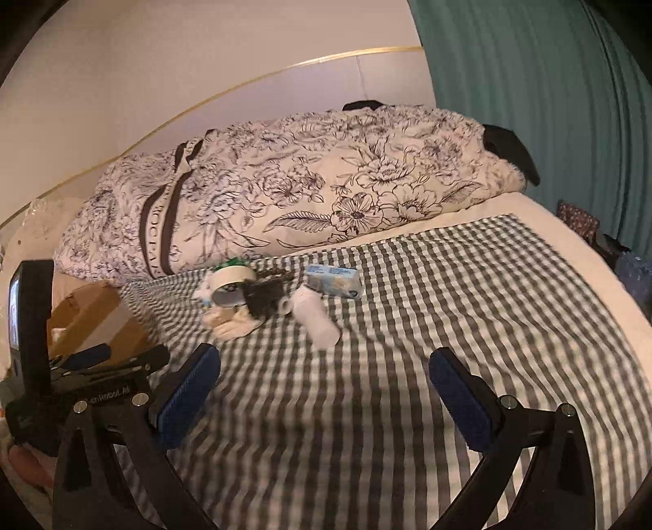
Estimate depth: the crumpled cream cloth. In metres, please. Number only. 0.338
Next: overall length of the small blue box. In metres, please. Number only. 0.078
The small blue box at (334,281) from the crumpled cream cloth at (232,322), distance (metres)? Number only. 0.156
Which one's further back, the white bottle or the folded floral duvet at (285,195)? folded floral duvet
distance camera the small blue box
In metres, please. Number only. 0.333
